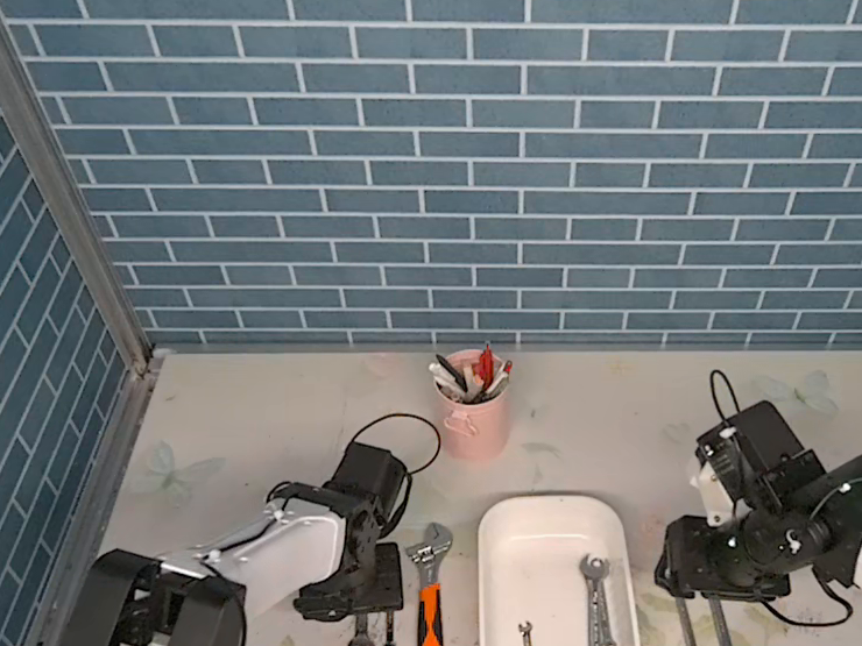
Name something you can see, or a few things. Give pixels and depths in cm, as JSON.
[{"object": "orange black adjustable wrench", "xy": [437, 540], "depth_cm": 101.9}, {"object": "pink pen cup", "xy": [466, 431], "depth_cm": 104.0}]
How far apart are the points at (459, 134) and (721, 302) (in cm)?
43.9
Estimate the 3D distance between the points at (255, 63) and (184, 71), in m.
0.08
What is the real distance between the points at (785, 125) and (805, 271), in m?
0.23
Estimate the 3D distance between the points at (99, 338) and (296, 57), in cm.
50.2
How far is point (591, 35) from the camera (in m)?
0.92
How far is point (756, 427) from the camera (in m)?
0.64
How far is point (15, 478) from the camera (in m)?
0.97
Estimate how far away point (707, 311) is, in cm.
122.1
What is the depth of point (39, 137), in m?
0.98
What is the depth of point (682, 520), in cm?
73.4
